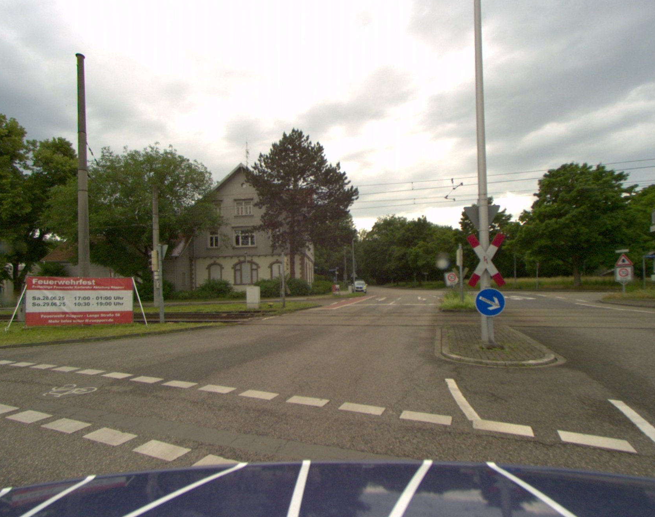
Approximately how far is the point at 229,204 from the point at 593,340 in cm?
3695

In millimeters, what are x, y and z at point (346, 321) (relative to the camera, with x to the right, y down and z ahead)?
(792, 2810, 15748)

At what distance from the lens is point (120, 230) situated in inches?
1331

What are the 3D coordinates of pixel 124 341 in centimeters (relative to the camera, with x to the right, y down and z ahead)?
(-615, 251, 1033)

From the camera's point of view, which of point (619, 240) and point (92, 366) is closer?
point (92, 366)

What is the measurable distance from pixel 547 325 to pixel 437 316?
15.4 feet

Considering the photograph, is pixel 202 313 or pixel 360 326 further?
pixel 202 313

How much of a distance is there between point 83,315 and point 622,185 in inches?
1979

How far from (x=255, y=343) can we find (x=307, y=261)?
35781 millimetres

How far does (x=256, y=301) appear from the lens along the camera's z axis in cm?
2133

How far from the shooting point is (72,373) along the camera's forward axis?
6426 millimetres

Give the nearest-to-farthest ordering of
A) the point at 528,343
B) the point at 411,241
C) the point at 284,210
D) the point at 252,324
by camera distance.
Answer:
1. the point at 528,343
2. the point at 252,324
3. the point at 284,210
4. the point at 411,241

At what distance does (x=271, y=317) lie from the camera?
18.1m

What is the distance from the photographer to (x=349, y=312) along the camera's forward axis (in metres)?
19.8

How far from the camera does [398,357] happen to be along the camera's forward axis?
772 centimetres

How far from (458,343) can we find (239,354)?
17.7ft

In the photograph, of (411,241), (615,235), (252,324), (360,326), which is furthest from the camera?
(411,241)

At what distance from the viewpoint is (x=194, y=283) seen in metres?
40.5

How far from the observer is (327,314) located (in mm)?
19071

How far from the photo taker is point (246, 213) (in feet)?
134

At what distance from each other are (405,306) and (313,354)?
15.7 metres

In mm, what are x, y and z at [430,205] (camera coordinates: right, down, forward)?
(4678, -2398, 17050)

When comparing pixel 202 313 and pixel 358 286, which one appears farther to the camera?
pixel 358 286
